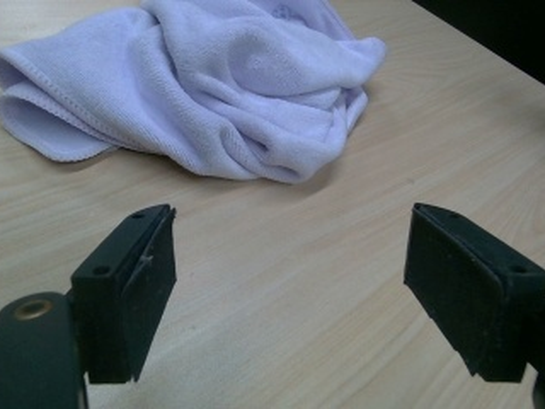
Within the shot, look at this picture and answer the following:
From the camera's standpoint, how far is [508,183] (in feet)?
1.031

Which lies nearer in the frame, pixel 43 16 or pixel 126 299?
pixel 126 299

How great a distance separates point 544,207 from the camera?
31.0 centimetres

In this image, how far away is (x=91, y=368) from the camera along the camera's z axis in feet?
0.222

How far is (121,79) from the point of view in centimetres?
19.5

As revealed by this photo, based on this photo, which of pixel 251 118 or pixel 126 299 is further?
pixel 251 118

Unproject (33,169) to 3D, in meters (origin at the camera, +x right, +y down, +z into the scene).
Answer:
(-0.118, -0.017, 0.175)

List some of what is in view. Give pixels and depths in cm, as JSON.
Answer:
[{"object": "towel", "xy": [201, 84], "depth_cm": 20.2}]

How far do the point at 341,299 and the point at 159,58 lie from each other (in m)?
0.160

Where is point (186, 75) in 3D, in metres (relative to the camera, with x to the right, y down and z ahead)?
(-0.047, -0.070, 0.200)

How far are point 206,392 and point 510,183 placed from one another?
297mm

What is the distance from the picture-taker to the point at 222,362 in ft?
0.489

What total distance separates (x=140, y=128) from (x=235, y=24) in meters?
0.082

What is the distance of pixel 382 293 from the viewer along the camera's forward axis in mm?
198

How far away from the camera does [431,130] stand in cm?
33.0

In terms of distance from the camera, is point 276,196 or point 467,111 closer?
point 276,196

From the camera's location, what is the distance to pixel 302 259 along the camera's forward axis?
0.639ft

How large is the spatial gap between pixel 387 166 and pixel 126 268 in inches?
9.22
